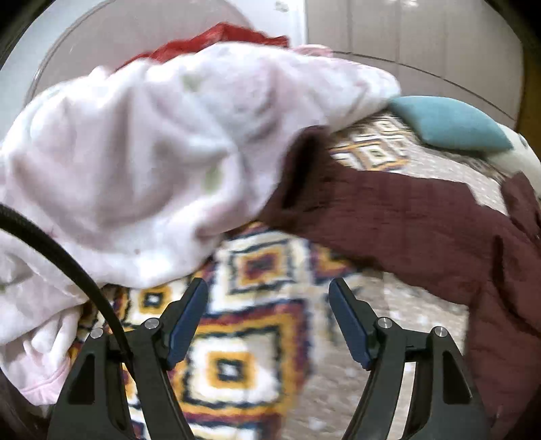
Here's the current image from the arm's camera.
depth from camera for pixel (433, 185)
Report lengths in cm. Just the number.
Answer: 22.2
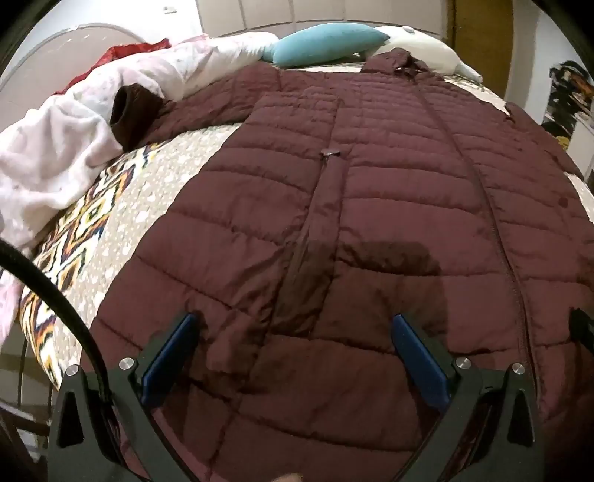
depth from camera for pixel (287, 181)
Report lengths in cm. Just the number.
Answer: 16.3
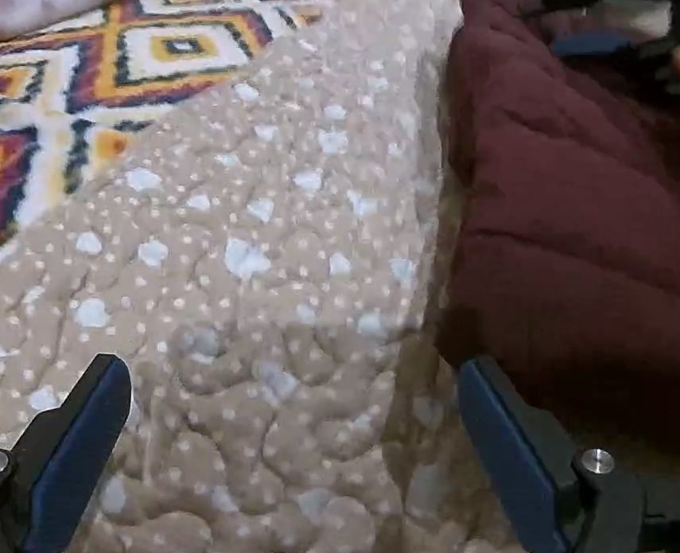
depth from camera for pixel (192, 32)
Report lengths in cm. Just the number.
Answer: 30.7
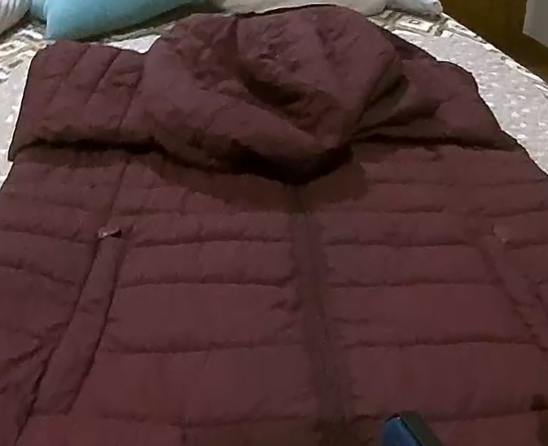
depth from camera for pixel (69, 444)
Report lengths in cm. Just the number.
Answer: 19.9
